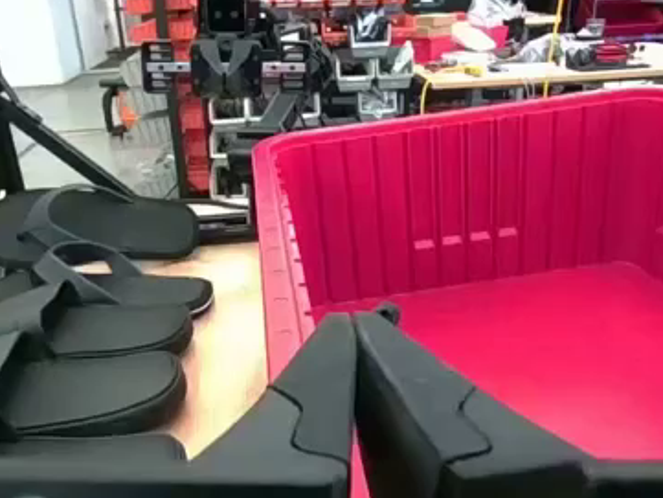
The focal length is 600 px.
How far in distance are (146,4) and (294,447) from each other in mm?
2729

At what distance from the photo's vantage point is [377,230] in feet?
2.062

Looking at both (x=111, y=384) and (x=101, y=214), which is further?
(x=101, y=214)

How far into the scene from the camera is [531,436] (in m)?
0.063

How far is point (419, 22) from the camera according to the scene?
2497 millimetres

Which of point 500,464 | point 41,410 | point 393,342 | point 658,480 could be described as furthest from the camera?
point 41,410

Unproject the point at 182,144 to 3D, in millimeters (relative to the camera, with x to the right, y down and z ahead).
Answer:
(-705, -495, 2741)

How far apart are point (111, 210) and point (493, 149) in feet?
1.614

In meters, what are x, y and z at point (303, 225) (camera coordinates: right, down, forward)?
(-0.030, -0.025, 0.617)

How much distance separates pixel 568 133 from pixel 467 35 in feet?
7.071

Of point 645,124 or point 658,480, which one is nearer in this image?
point 658,480

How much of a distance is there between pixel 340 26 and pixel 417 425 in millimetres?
2319

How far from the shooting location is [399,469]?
0.074m

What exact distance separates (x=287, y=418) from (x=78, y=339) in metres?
0.590

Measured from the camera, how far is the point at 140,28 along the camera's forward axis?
2.514 m

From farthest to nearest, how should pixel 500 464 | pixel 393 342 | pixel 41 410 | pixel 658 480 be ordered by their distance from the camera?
1. pixel 41 410
2. pixel 393 342
3. pixel 500 464
4. pixel 658 480

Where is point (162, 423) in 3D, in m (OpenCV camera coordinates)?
(-0.150, 0.154, 0.517)

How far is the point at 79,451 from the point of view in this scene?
18.45 inches

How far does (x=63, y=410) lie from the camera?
49.4 cm

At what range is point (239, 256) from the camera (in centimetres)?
82.3

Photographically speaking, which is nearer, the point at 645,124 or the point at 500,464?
the point at 500,464

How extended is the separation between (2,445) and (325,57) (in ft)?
1.638

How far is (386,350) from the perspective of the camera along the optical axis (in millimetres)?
85
